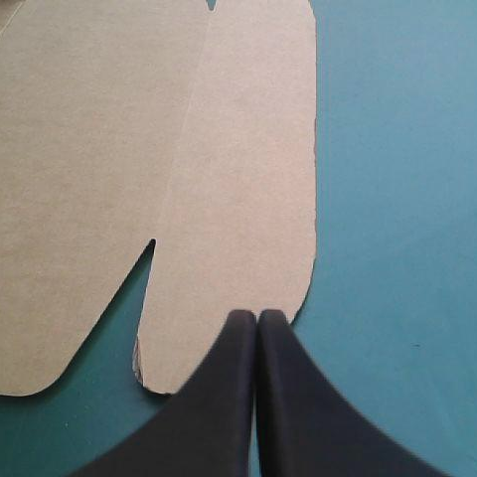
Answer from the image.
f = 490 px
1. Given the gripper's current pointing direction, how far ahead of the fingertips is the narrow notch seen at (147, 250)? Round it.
Roughly 17 cm ahead of the tips.
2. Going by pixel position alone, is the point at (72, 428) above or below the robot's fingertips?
The point at (72, 428) appears below the robot's fingertips in the shot.
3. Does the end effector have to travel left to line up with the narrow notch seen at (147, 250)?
Yes
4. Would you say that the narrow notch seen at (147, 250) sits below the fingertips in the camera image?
No.
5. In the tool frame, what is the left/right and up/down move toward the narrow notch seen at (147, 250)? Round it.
Move 6 cm to the left and 5 cm down.
